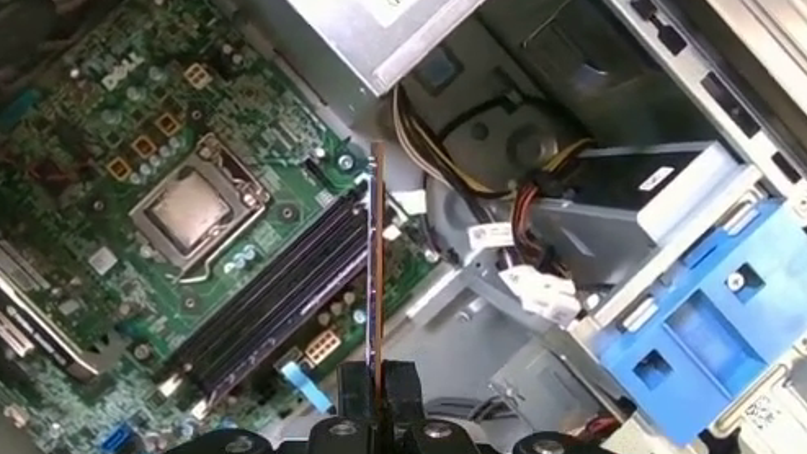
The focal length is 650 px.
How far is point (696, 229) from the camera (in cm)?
22.1
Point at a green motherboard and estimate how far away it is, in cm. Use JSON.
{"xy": [144, 182], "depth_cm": 36.2}
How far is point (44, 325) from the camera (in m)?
0.29
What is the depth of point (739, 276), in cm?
22.2
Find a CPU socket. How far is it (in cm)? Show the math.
Pixel: (209, 198)
Opposite edges: (158, 251), (244, 165)
Span in the image = sqrt((244 - 158)^2 + (251 - 165)^2) = 122 px
Real span: about 6.7 cm
Depth = focal length * real span / span in the image = 650 * 6.7 / 122 = 35.7 cm
